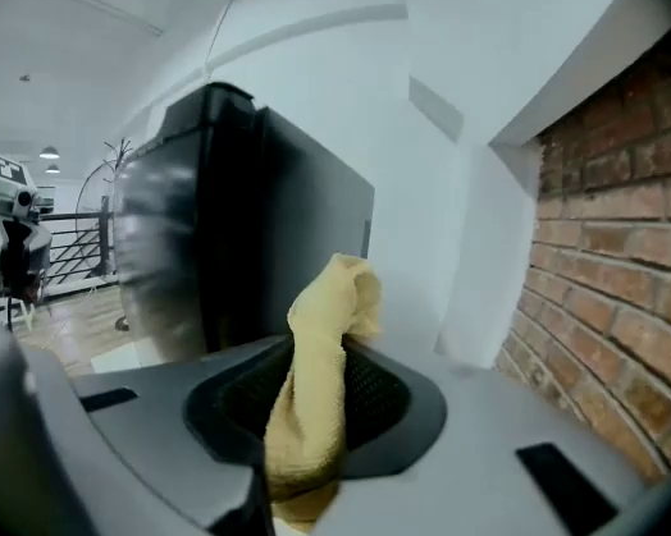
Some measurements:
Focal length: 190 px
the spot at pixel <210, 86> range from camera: 7.1 cm
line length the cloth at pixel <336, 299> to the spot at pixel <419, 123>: 76.4 cm
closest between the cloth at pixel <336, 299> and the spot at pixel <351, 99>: the cloth at pixel <336, 299>
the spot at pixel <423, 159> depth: 58.4 cm
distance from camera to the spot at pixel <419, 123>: 55.6 cm
